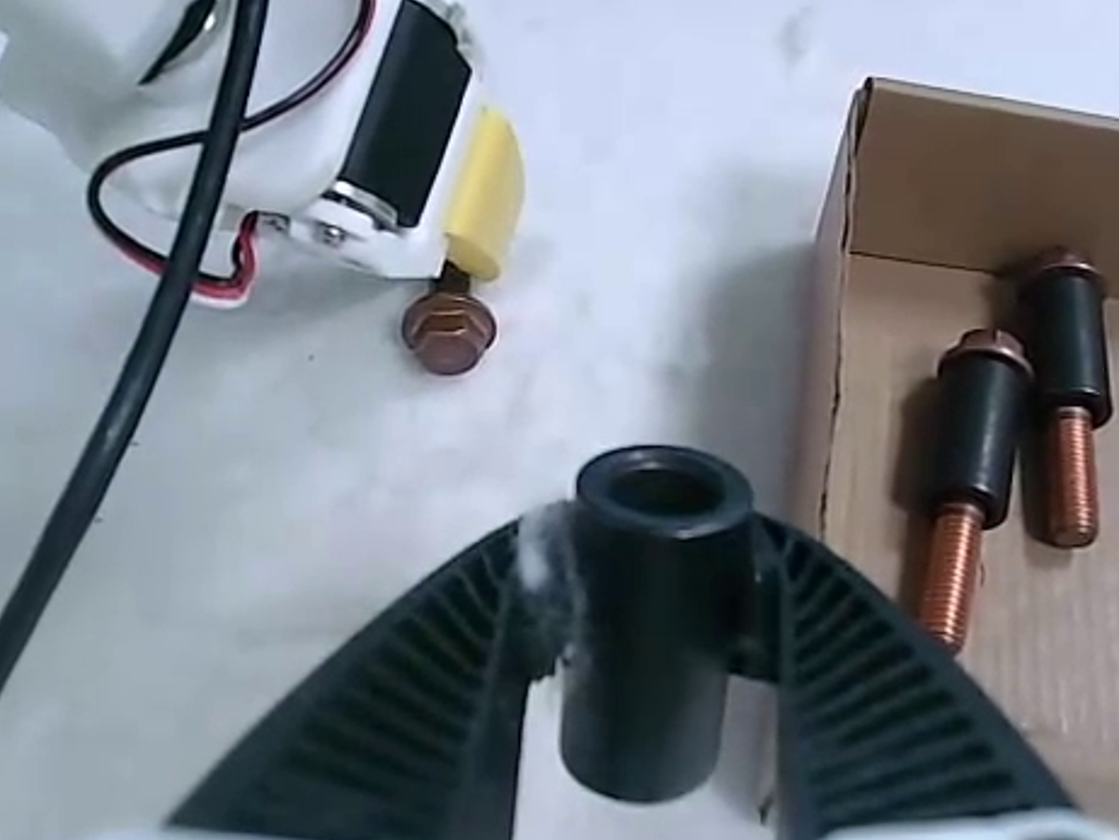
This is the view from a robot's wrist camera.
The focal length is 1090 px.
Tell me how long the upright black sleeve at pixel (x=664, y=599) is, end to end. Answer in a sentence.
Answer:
Physically, the upright black sleeve at pixel (x=664, y=599) is about 4.1 cm in length.
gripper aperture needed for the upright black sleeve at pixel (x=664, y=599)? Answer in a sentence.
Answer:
The width of the upright black sleeve at pixel (x=664, y=599) is 2.0 cm.
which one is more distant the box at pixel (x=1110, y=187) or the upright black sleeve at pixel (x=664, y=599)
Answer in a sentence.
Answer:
Of the two, the box at pixel (x=1110, y=187) and the upright black sleeve at pixel (x=664, y=599), the farther is the box.
